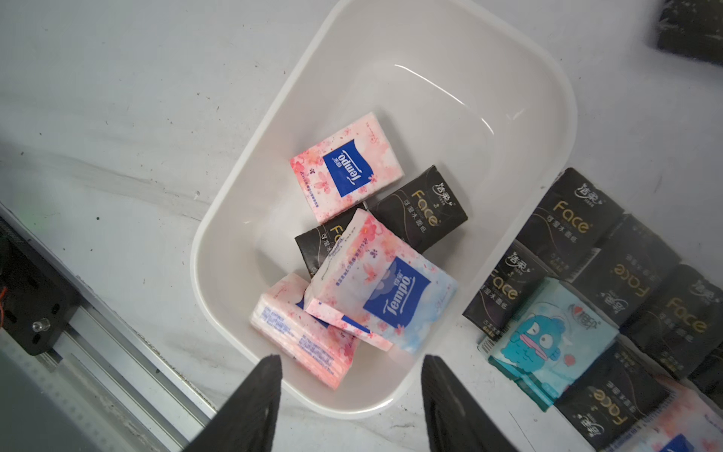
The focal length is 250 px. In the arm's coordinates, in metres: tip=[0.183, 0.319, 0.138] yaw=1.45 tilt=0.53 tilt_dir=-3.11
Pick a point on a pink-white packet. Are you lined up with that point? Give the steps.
Pink-white packet: at (347, 172)
Going straight down, the gripper lands at: (361, 329)
Error right in the picture ≈ -0.013 m
Error up in the picture ≈ 0.094 m
Picture right, in the arm's axes = (cos(yaw), sin(yaw)) = (cos(1.45), sin(1.45)) = (0.121, 0.993)
Picture up, in the arm's axes = (-sin(yaw), cos(yaw)) = (-0.993, 0.121)
Move = error right * picture right + error up * picture up = -0.013 * (0.121, 0.993) + 0.094 * (-0.993, 0.121) = (-0.095, -0.002) m
New position = tip + move = (0.183, 0.319) + (-0.095, -0.002) = (0.088, 0.317) m
Length of the move = sqrt((-0.095)^2 + (-0.002)^2) = 0.095 m
Lined up (within 0.02 m)? 0.095 >= 0.02, so no
